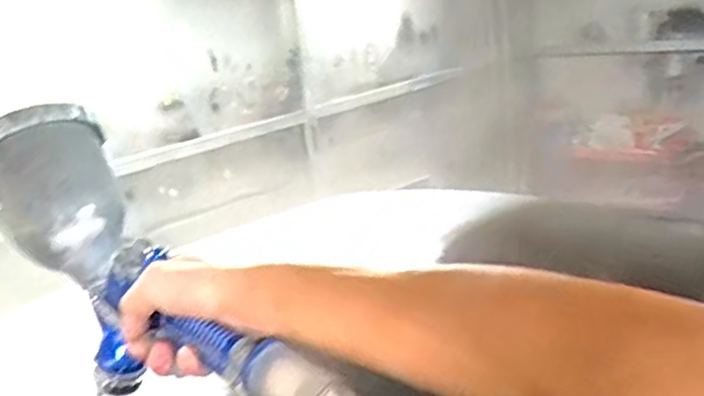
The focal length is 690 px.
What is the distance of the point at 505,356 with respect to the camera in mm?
355

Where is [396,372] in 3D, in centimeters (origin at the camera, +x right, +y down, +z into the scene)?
(2.5, 10.0, 39.4)

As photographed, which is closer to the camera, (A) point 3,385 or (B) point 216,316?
(B) point 216,316

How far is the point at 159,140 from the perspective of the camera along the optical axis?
8.232ft

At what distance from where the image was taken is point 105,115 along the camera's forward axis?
7.885 feet

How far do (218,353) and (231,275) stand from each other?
5.1cm

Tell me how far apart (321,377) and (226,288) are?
8.8 cm

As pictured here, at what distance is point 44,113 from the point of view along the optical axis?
1.737 ft

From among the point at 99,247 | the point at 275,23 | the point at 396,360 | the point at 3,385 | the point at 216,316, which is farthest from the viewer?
the point at 275,23

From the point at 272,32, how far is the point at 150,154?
62.6 cm

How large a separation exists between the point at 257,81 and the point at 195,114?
0.854 feet

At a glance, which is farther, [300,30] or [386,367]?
[300,30]

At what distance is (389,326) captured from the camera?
1.284 feet

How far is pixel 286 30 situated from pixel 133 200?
2.696 feet

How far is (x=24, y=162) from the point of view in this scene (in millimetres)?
515

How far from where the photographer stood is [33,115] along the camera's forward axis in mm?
527

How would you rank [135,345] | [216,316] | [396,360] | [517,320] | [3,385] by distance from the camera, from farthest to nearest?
1. [3,385]
2. [135,345]
3. [216,316]
4. [396,360]
5. [517,320]

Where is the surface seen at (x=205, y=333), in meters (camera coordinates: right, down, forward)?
(-0.094, 0.087, 0.439)

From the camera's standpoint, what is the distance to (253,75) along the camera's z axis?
8.330 feet

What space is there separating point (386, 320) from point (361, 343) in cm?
2.2

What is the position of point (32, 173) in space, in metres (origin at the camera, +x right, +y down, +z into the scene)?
(-0.243, -0.019, 0.517)

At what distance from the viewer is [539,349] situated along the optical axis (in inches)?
13.50

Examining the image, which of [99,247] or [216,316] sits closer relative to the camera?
[216,316]
